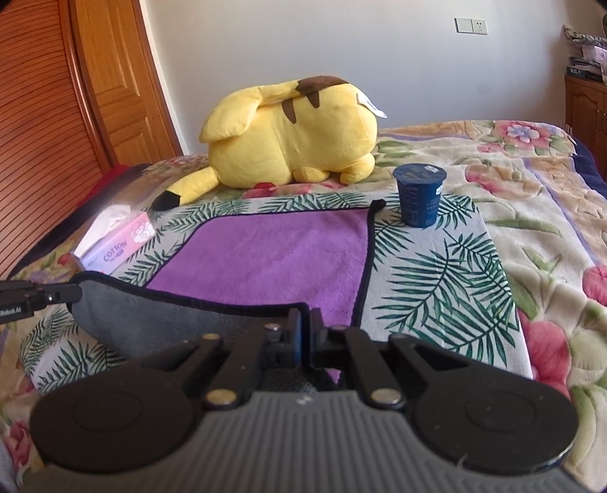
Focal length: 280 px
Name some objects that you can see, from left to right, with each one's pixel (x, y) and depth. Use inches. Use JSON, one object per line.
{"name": "wooden door", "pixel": [116, 54], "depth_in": 42.8}
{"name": "pink tissue pack", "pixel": [128, 235], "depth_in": 16.1}
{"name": "yellow plush toy", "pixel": [307, 130], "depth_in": 19.8}
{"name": "floral blanket", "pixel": [351, 256], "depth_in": 12.0}
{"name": "blue cup", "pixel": [419, 185], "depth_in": 11.6}

